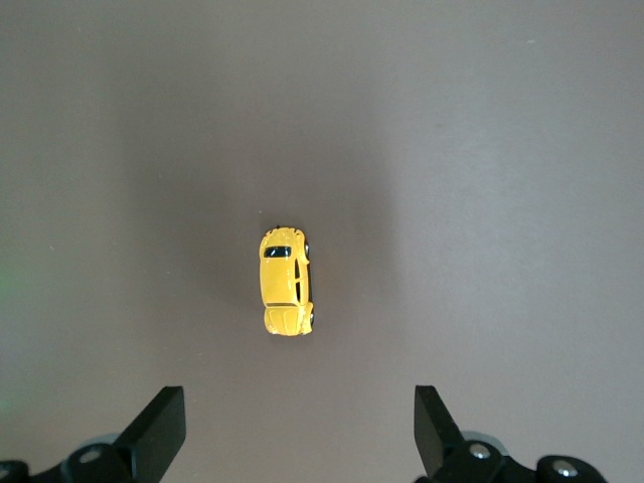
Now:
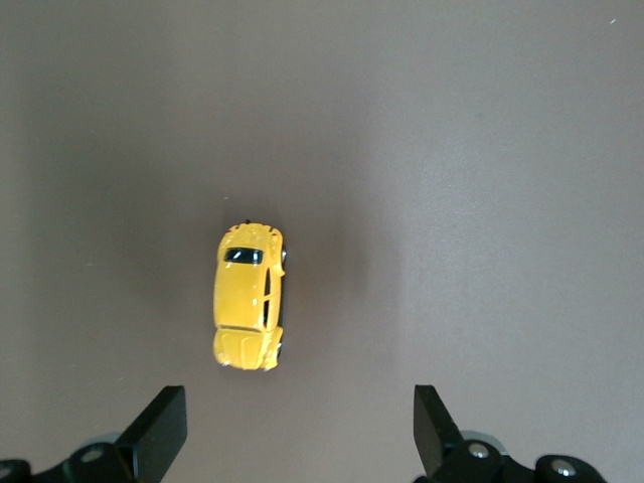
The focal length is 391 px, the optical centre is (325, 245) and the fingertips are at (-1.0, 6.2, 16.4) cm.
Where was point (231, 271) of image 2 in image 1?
[270, 264]
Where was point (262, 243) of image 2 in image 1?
[290, 241]
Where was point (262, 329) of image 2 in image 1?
[296, 303]
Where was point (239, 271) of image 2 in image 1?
[276, 263]
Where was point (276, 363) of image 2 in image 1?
[310, 329]
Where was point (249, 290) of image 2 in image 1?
[284, 277]
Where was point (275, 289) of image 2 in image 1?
[303, 274]
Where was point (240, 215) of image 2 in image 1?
[273, 222]
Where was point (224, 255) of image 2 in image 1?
[264, 253]
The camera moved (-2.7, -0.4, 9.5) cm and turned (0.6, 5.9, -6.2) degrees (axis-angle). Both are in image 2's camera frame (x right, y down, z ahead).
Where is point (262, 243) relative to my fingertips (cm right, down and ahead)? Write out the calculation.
In image 1: (290, 241)
Lens distortion: small
Corrected for the turn = (290, 241) rotated by (-0.6, -5.9, 6.2) degrees = (249, 239)
Shift in x = 249 - 262 = -13 px
Pixels from centre = 249 - 325 = -76 px
Depth = (focal length * move right - pixels from centre * move ahead) / shift = (391 * (-2.7) - (-76) * 9.5) / (-13) = (-1055.7 - (-722)) / (-13) = -333.7 / (-13) = 25.7 cm
Right of the camera = (x - centre x) * depth / focal length = (262 - 325) * 25.7 / 391 = -4.1 cm
Down from the camera = (y - centre y) * depth / focal length = (243 - 245) * 25.7 / 391 = -0.1 cm
From the fingertips = (right, down, depth) - fingertips = (-4.1, -0.1, 25.7) - (-1.0, 6.2, 16.4) = (-3.1, -6.3, 9.3) cm
Between the fingers? no
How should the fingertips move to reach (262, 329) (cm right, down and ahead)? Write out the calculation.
In image 1: (296, 303)
Lens distortion: small
Corrected for the turn = (296, 303) rotated by (-0.6, -5.9, 6.2) degrees = (249, 302)
Shift in y = 302 - 329 = -27 px
Pixels from centre = 302 - 245 = 57 px
Depth = (focal length * move down - pixels from centre * move ahead) / shift = (391 * (-0.4) - 57 * 9.5) / (-27) = (-156.4 - 541.5) / (-27) = -697.9 / (-27) = 25.8 cm
Right of the camera = (x - centre x) * depth / focal length = (262 - 325) * 25.8 / 391 = -4.2 cm
Down from the camera = (y - centre y) * depth / focal length = (329 - 245) * 25.8 / 391 = 5.5 cm
From the fingertips = (right, down, depth) - fingertips = (-4.2, 5.5, 25.8) - (-1.0, 6.2, 16.4) = (-3.2, -0.7, 9.4) cm
Between the fingers? no
